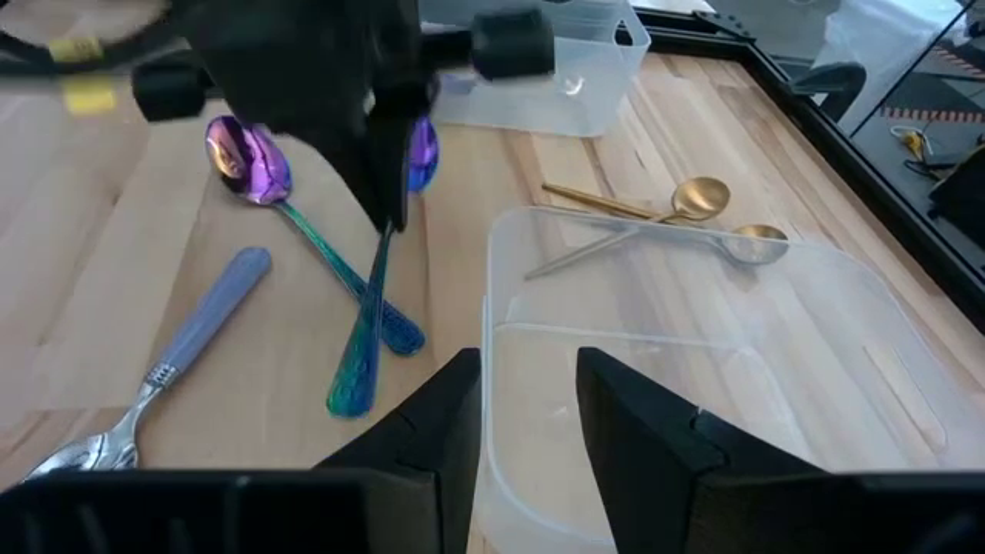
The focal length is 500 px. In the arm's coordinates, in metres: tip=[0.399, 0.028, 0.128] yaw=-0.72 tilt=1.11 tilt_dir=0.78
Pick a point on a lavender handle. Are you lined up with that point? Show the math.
Lavender handle: pixel (194, 347)
Spot straight below the gripper: (461, 542)
Gap right in the image ≈ -0.133 m
Gap up in the image ≈ 0.076 m
Image right, in the arm's axes = (cos(yaw), sin(yaw)) = (cos(-0.72), sin(-0.72)) = (0.752, -0.659)
Image up, in the arm's axes = (-sin(yaw), cos(yaw)) = (0.659, 0.752)
Move = gap right · image right + gap up · image up = -0.133 · (0.752, -0.659) + 0.076 · (0.659, 0.752) = (-0.050, 0.145) m
Target = tip + move = (0.399, 0.028) + (-0.050, 0.145) = (0.349, 0.173) m
Length of the move = √((-0.050)² + 0.145²) = 0.153 m
Lined up (within 0.02 m)? 0.153 ≥ 0.02, so no
